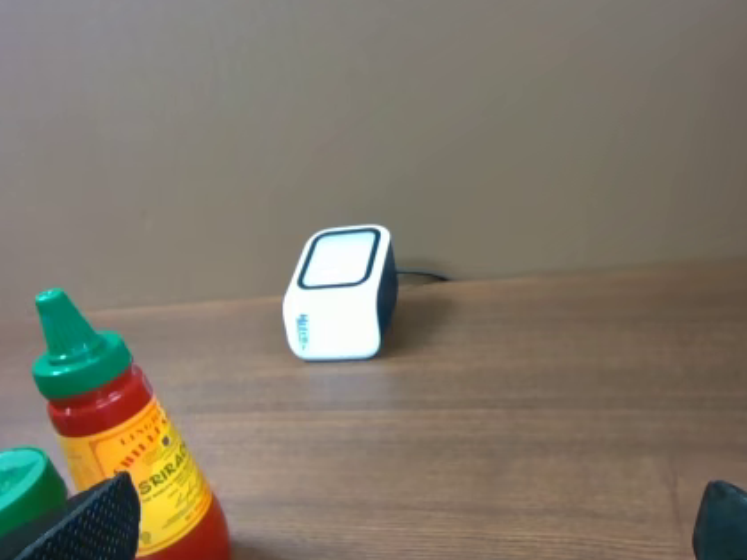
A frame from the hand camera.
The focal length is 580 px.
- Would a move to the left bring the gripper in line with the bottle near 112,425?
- yes
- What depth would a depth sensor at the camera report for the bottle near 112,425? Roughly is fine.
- In this image, the depth of the bottle near 112,425 is roughly 10 inches.
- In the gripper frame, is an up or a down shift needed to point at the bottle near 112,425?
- In the gripper frame, pointing straight at the bottle near 112,425 requires the gripper to move down.
